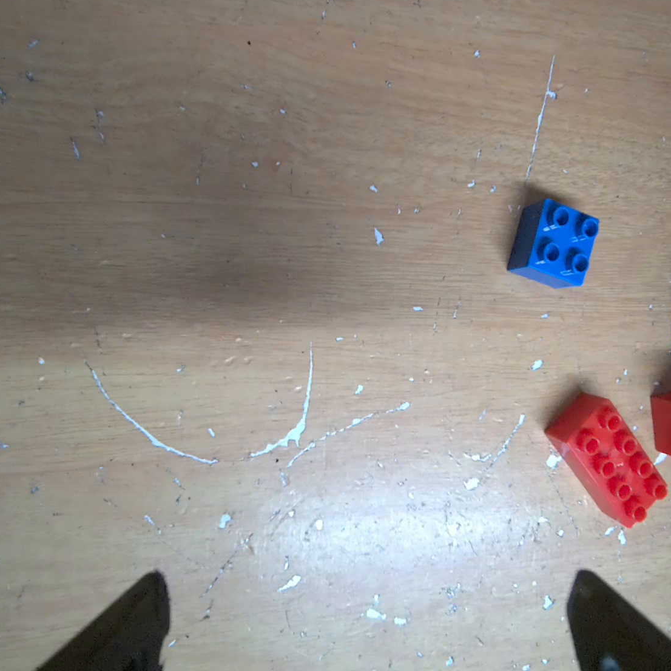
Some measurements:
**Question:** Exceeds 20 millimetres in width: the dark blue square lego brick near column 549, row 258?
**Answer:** yes

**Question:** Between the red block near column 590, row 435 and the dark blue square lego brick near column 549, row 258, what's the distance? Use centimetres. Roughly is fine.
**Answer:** 9 centimetres

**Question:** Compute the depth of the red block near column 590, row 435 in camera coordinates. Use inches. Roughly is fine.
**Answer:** 8 inches

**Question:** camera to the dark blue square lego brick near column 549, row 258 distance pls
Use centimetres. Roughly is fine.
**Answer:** 20 centimetres

